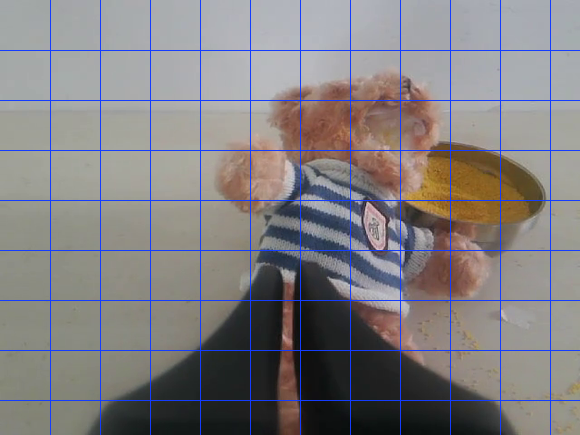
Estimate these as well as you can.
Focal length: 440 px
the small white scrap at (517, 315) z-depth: 359 mm
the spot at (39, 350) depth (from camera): 325 mm
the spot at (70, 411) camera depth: 286 mm
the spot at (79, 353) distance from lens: 323 mm
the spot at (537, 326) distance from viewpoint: 350 mm
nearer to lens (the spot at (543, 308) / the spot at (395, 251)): The spot at (395, 251)
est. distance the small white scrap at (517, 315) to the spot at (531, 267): 67 mm
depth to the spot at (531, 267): 406 mm
